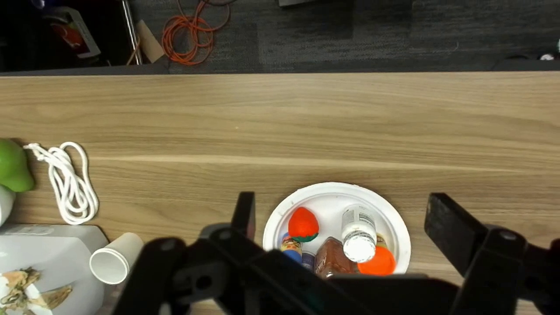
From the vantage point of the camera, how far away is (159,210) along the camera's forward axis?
0.53 m

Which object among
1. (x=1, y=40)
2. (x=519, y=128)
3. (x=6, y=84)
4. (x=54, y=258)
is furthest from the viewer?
(x=1, y=40)

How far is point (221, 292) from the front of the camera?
0.378 feet

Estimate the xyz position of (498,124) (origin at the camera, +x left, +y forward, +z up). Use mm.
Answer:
(-281, 416, 45)

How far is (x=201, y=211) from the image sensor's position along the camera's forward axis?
1.700ft

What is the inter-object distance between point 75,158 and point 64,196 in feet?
0.22

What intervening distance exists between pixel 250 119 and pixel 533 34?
143.8cm

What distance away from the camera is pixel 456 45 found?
1357mm

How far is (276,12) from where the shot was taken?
1.41 metres

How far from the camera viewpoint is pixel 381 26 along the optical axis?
54.11 inches

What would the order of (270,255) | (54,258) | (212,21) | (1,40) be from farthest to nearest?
1. (212,21)
2. (1,40)
3. (54,258)
4. (270,255)

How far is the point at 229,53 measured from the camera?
1.50 m

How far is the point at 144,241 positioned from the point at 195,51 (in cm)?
116.8

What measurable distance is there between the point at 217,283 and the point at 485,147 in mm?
433

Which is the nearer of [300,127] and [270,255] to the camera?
[270,255]

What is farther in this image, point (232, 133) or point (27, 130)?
point (27, 130)

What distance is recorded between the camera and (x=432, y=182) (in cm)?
45.2

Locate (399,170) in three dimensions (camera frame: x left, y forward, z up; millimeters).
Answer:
(-166, 453, -16)

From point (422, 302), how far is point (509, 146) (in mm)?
430

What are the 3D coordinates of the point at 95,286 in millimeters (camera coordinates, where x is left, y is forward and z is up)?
(299, 517, -204)

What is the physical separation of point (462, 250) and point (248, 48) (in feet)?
4.83

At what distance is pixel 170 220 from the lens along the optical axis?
20.96 inches

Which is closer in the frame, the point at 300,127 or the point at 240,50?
the point at 300,127
